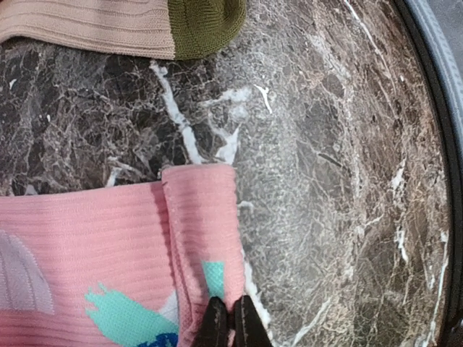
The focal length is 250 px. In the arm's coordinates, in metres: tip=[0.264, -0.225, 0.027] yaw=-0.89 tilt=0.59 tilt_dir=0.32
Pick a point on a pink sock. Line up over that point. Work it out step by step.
Pink sock: pixel (100, 263)
Spot straight below the gripper: (223, 294)
Offset right in the image ≈ -0.053 m
Offset up in the image ≈ 0.017 m
Image right, in the arm's axes = (cos(yaw), sin(yaw)) = (cos(-0.89), sin(-0.89)) = (0.629, -0.777)
Image up, in the arm's axes = (-sin(yaw), cos(yaw)) = (0.777, 0.629)
Move = offset right × image right + offset up × image up = -0.053 × (0.629, -0.777) + 0.017 × (0.777, 0.629) = (-0.020, 0.052) m
Goal = tip + move = (0.264, -0.225) + (-0.020, 0.052) = (0.244, -0.173) m
Distance to move = √((-0.020)² + 0.052²) = 0.056 m
Lined up already (within 0.02 m)? 0.056 ≥ 0.02, so no
